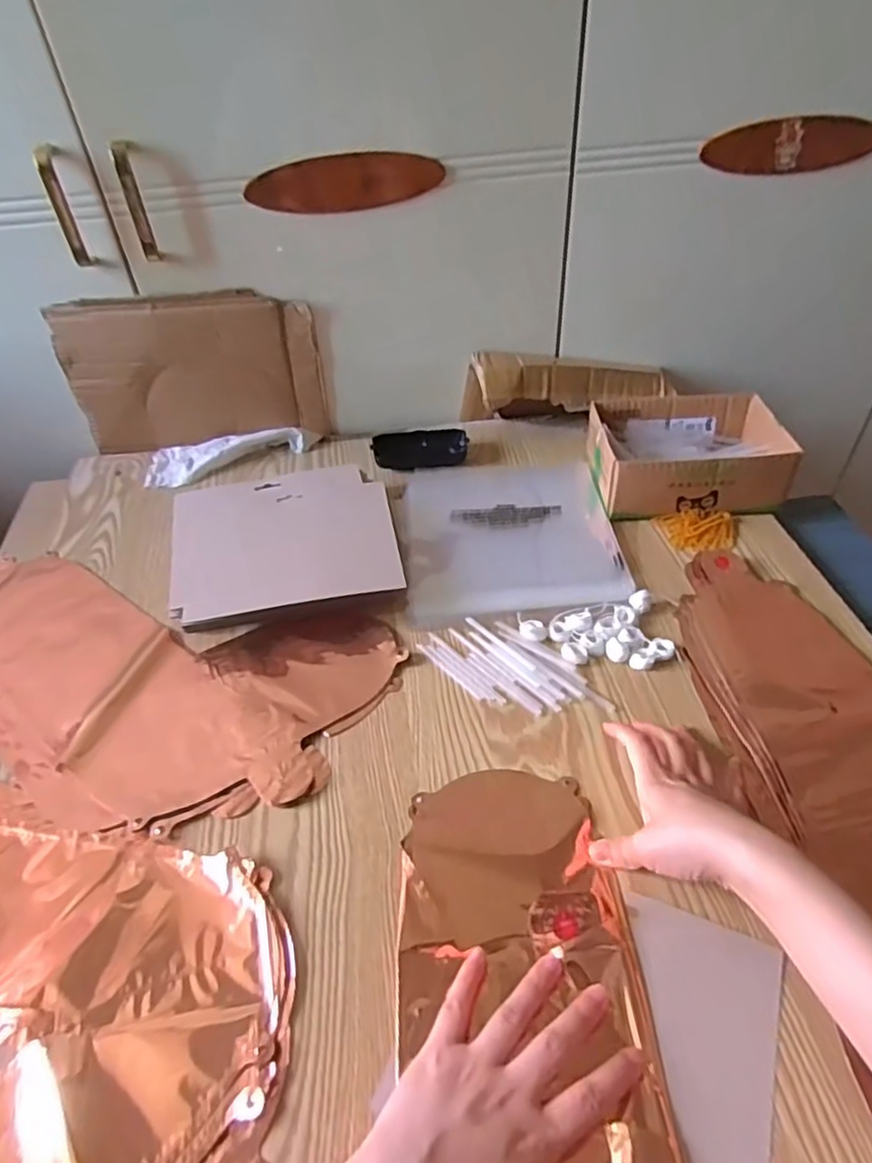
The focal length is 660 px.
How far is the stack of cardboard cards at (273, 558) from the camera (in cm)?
64.2
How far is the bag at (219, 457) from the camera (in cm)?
77.7
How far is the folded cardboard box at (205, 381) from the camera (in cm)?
74.2
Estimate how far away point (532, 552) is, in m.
0.67
